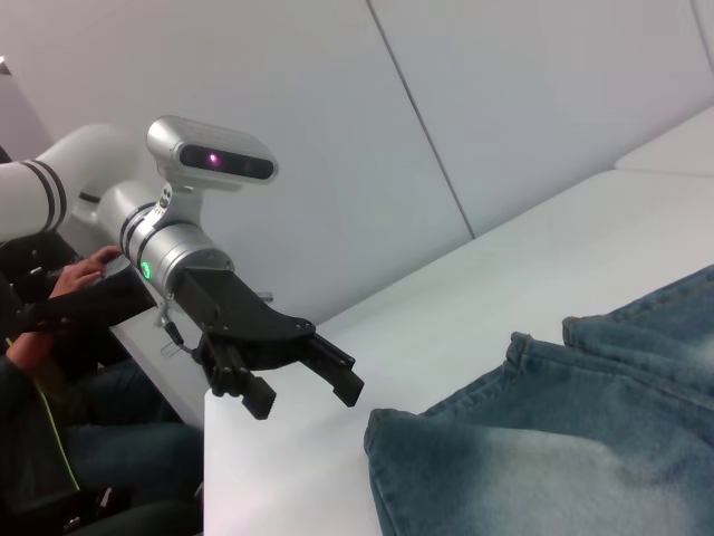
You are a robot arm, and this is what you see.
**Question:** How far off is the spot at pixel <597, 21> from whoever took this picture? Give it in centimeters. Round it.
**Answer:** 87 centimeters

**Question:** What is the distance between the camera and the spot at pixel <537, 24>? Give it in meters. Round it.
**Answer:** 0.86 meters

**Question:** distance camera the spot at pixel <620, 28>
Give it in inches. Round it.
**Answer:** 35 inches

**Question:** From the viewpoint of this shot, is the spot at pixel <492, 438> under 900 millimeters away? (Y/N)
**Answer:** Y

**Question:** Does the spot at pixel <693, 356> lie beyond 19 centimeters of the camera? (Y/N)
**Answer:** Y

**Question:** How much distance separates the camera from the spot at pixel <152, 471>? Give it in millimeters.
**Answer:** 1411 millimeters

